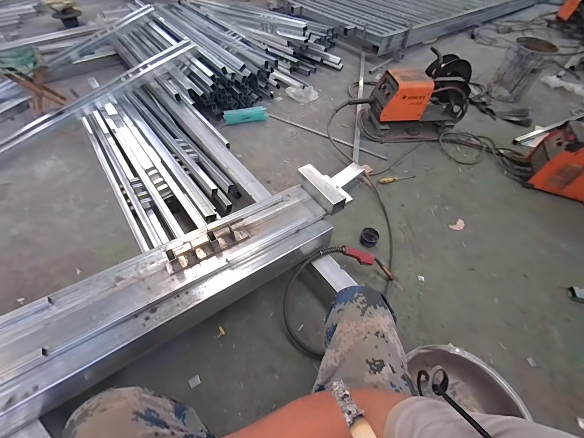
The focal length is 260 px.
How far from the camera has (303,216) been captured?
87.4cm

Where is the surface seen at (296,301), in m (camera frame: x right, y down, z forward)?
(0.017, 0.305, 0.958)

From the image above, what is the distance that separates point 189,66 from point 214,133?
569 mm

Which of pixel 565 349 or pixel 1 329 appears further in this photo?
pixel 565 349

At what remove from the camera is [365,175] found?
1346 millimetres

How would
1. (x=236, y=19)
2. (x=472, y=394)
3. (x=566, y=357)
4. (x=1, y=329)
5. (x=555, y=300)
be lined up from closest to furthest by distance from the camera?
(x=1, y=329) → (x=472, y=394) → (x=566, y=357) → (x=555, y=300) → (x=236, y=19)

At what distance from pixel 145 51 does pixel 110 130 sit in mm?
713

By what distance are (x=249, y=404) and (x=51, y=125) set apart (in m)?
1.733

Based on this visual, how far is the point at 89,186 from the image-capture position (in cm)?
125.3

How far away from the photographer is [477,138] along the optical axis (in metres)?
1.631

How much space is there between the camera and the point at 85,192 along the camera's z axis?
1.242 metres

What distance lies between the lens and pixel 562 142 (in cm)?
124.7

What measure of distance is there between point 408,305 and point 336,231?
0.419 m

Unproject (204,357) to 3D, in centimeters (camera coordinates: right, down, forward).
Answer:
(-28.7, 45.5, 85.4)

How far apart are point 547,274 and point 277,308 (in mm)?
1176

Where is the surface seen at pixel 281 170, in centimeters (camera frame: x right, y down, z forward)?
(-5.5, -26.2, 141.1)

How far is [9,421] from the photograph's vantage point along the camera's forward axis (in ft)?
1.998

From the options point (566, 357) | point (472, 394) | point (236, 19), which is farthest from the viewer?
point (236, 19)

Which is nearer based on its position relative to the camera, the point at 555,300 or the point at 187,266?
the point at 187,266

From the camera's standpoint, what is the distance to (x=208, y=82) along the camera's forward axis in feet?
4.716

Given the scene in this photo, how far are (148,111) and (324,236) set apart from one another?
128.4 cm

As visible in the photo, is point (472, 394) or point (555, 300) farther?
point (555, 300)

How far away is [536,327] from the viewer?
0.963 metres
